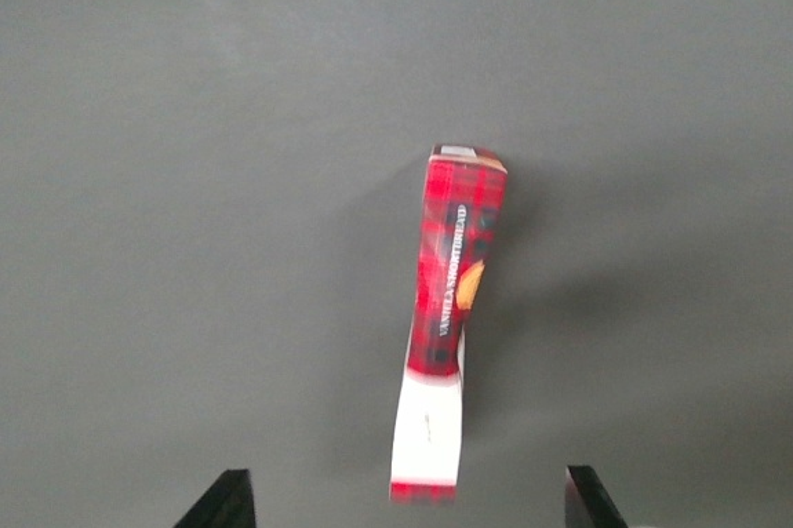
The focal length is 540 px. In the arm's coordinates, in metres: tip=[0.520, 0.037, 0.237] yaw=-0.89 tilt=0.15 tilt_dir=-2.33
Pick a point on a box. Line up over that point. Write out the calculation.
Box: pixel (450, 312)
Where the gripper would land: (417, 311)
Error right in the image ≈ 0.018 m
Error up in the image ≈ 0.002 m
Image right, in the arm's axes = (cos(yaw), sin(yaw)) = (cos(-0.89), sin(-0.89)) = (0.629, -0.777)
Image up, in the arm's axes = (-sin(yaw), cos(yaw)) = (0.777, 0.629)
Move = error right * image right + error up * image up = 0.018 * (0.629, -0.777) + 0.002 * (0.777, 0.629) = (0.013, -0.013) m
New position = tip + move = (0.520, 0.037) + (0.013, -0.013) = (0.533, 0.024) m
Length of the move = sqrt(0.013^2 + (-0.013)^2) = 0.018 m
Lined up before moving (within 0.02 m)? 0.018 < 0.02, so yes
